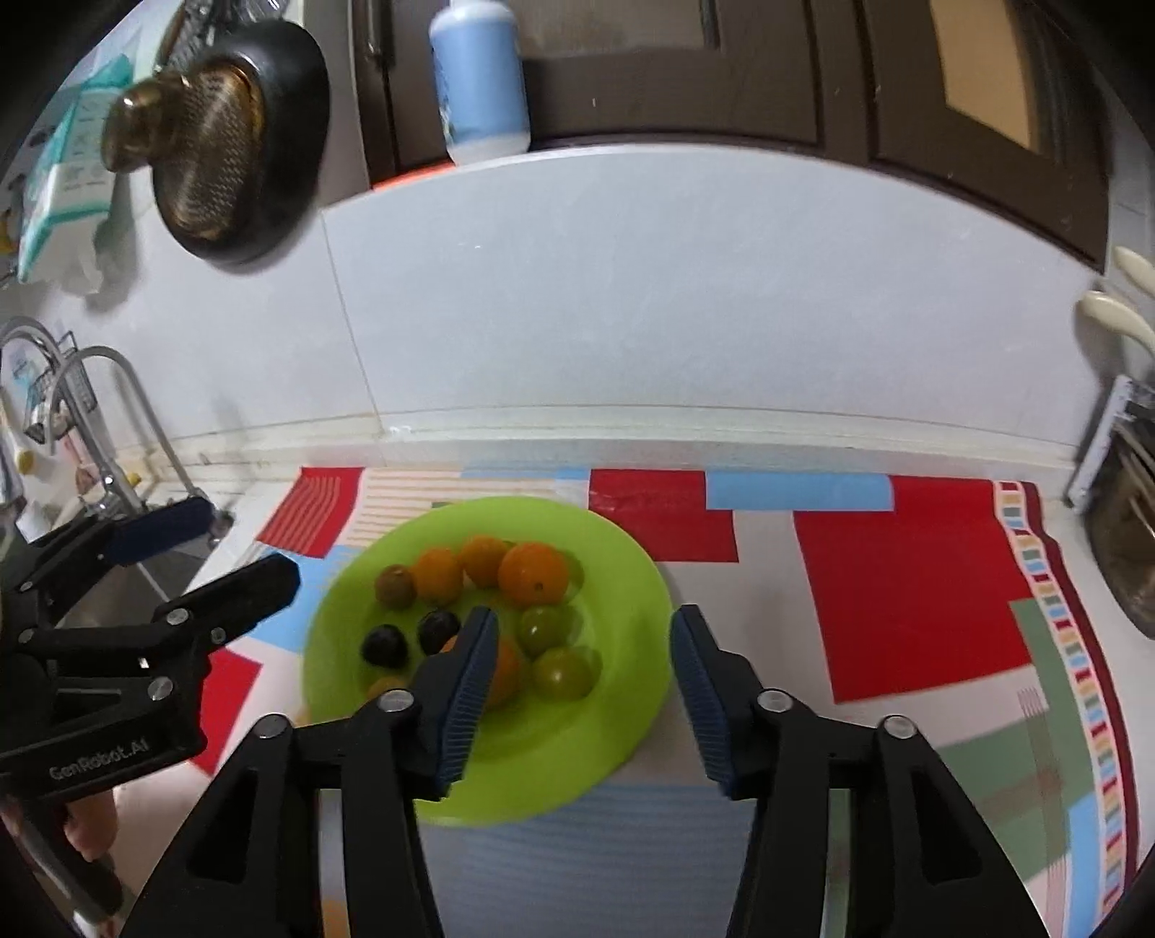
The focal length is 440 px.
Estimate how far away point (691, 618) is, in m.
0.106
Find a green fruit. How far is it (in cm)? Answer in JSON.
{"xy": [563, 672], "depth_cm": 20.2}
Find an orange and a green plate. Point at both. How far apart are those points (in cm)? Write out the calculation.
Orange: pixel (535, 571), depth: about 23.6 cm
Green plate: pixel (539, 753), depth: about 18.1 cm
Offset across the image: about 7.9 cm
Depth offset = 23.6 - 18.1 = 5.5 cm
Total distance = sqrt(offset across the image^2 + depth offset^2) = sqrt(7.9^2 + 5.5^2) = 9.6 cm
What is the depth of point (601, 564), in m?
0.263
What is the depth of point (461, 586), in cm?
25.7
